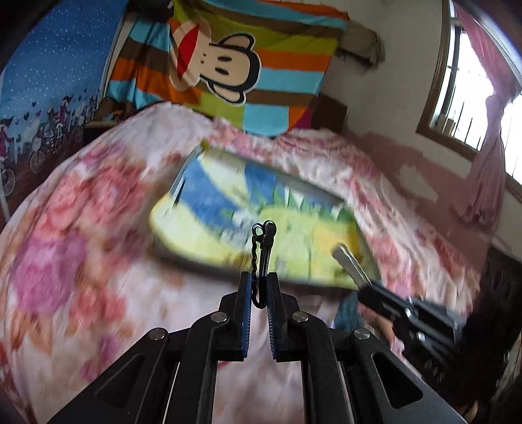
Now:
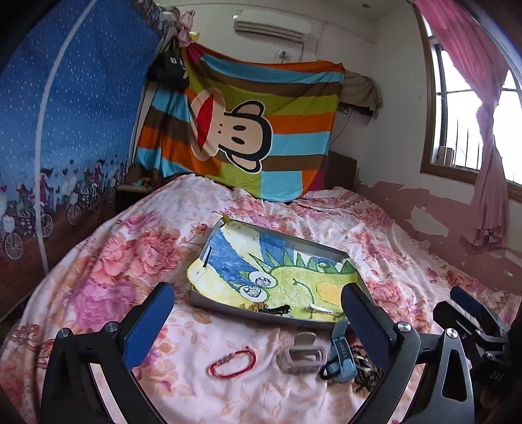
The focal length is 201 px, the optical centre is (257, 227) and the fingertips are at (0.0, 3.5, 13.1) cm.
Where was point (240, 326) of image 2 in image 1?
[225, 290]
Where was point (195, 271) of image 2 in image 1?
[164, 211]
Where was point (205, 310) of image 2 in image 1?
[179, 267]
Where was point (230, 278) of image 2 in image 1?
[209, 218]
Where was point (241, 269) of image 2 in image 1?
[223, 207]
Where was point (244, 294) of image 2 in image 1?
[227, 240]
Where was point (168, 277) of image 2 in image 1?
[129, 221]
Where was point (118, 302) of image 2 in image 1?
[65, 267]
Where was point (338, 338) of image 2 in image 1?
[348, 305]
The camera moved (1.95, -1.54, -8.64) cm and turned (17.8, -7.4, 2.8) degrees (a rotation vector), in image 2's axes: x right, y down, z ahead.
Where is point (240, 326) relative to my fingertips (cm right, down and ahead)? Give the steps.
Same point in image 1: (225, 290)
Lens distortion: too large to triangulate
Depth by eye ≈ 27.5 cm
Right of the camera ≈ -2.6 cm
Down from the camera ≈ 14.9 cm
From the fingertips = (right, down, depth) - fingertips = (-2.6, 14.9, 27.5) - (0.0, 3.5, 13.1) = (-2.6, 11.4, 14.4) cm
Between the fingers? no
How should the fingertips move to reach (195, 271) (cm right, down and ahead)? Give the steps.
Same point in image 1: (164, 211)
Lens distortion: small
With the camera's turn undone = (164, 211) rotated by (-17.8, 7.4, -2.8) degrees = (193, 278)
Shift in y = 278 - 271 = 7 px, too small to triangulate
Depth by eye ≈ 30.3 cm
Right of the camera ≈ -9.8 cm
Down from the camera ≈ 7.0 cm
From the fingertips = (right, down, depth) - fingertips = (-9.8, 7.0, 30.3) - (0.0, 3.5, 13.1) = (-9.8, 3.5, 17.2) cm
Between the fingers? no
